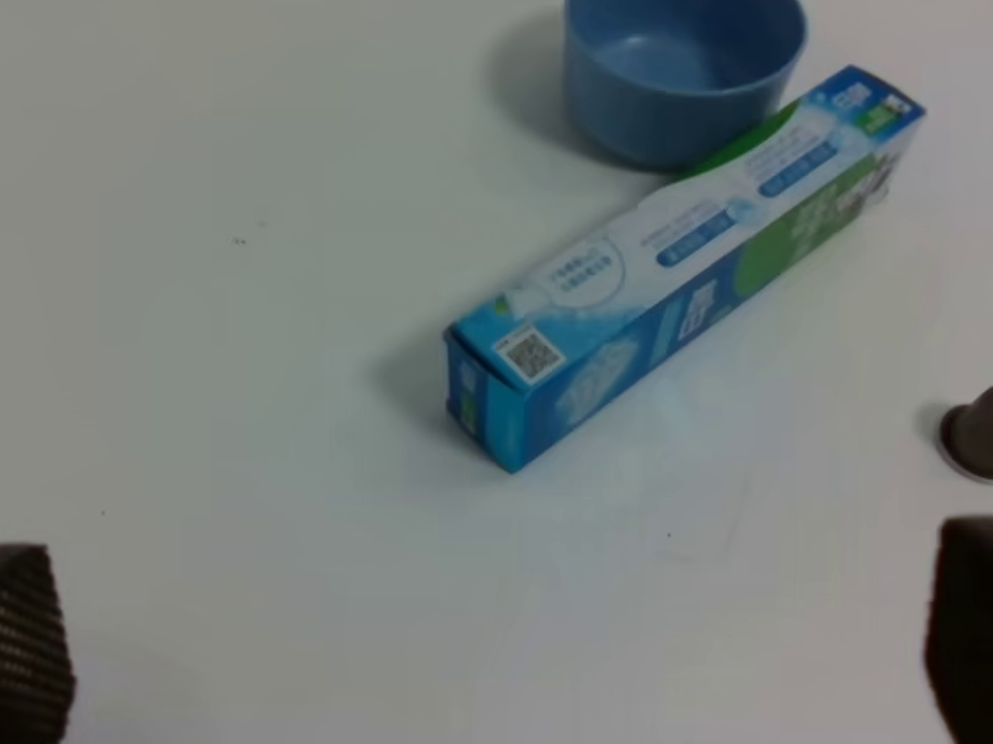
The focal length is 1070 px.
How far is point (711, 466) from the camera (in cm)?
42.4
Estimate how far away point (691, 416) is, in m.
0.439
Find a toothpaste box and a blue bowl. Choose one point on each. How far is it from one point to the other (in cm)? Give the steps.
Toothpaste box: pixel (551, 348), depth ≈ 38.8 cm
Blue bowl: pixel (684, 34), depth ≈ 56.2 cm
Offset in the image plane ≈ 18.1 cm
Depth offset = 56.2 − 38.8 = 17.4 cm
Distance = √(offset in the image plane² + depth offset²) = √(18.1² + 17.4²) = 25.1 cm
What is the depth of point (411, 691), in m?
0.366
